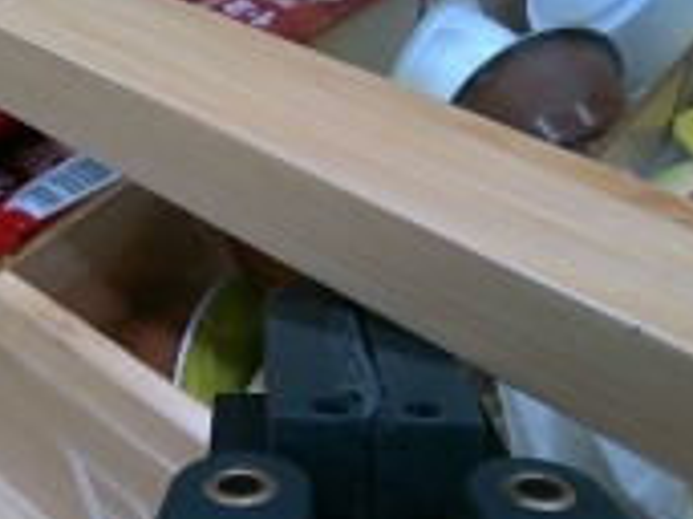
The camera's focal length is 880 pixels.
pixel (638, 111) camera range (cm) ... 19.4
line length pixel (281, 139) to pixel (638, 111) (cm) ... 12.1
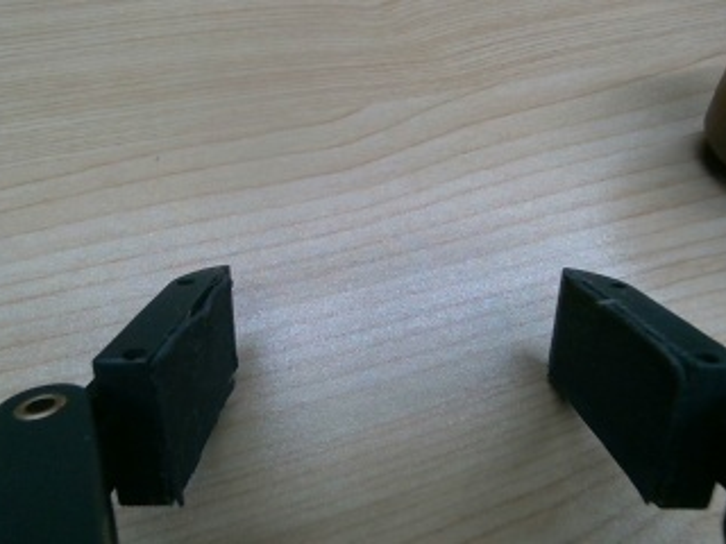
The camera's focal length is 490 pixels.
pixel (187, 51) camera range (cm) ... 15.7
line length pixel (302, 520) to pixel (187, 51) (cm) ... 14.3
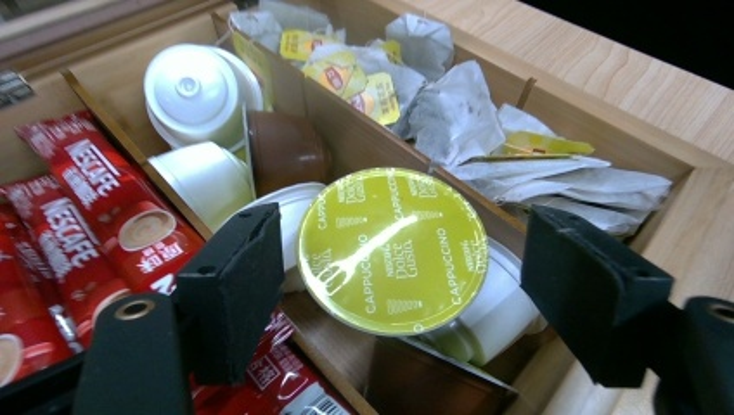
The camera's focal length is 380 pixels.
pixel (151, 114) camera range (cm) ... 16.0
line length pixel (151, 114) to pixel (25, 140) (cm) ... 4.9
